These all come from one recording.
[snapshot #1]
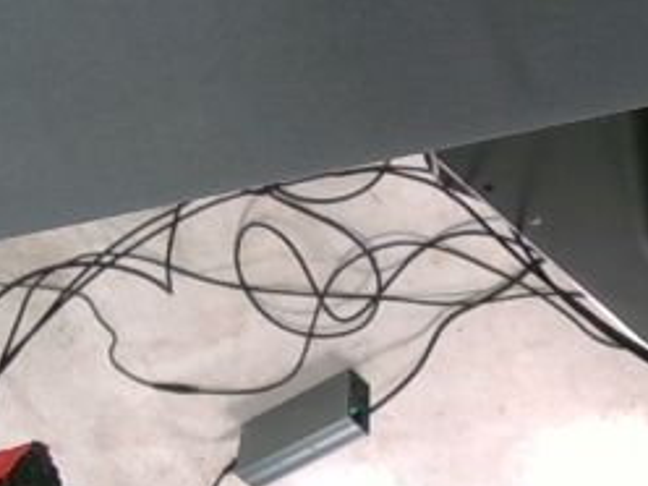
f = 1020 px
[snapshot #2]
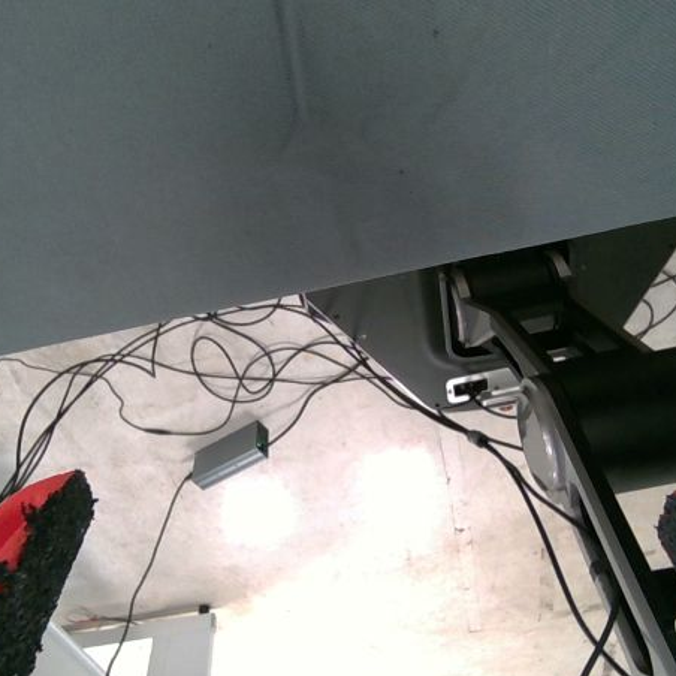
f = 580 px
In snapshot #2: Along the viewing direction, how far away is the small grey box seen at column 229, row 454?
Estimated at 4.3 ft.

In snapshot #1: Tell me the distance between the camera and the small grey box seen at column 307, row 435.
I'd say 4.3 ft.

